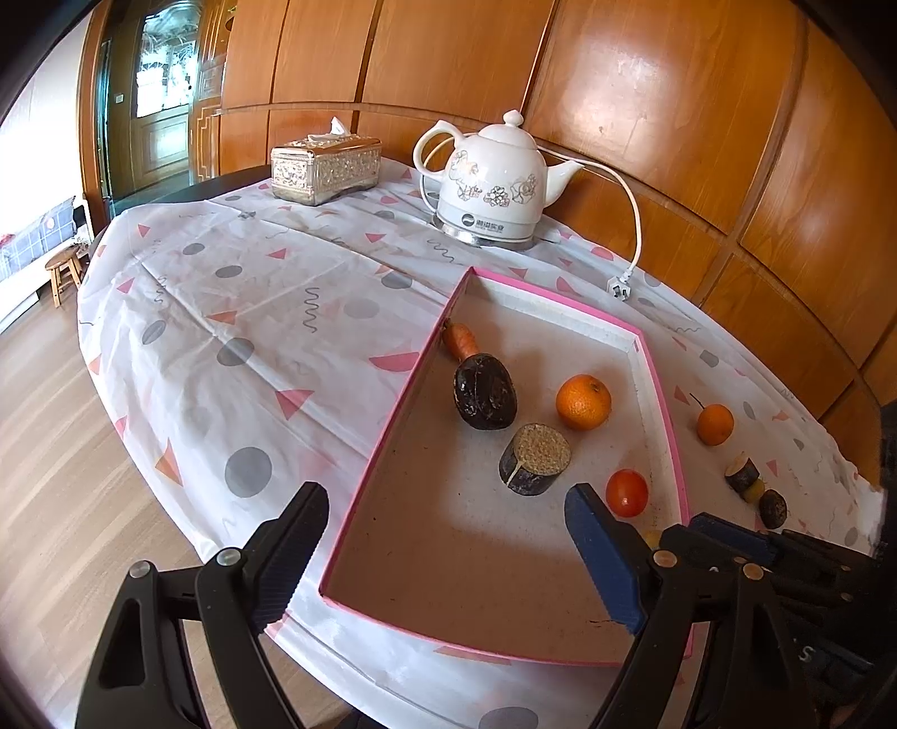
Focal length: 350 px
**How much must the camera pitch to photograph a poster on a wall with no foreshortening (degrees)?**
42 degrees

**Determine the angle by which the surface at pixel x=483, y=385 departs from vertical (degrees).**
58 degrees

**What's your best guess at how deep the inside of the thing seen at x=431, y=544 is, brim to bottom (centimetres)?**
2.4 centimeters

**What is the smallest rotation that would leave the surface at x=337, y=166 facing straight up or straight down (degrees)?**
90 degrees

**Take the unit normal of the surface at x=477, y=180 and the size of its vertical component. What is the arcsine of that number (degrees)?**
12 degrees

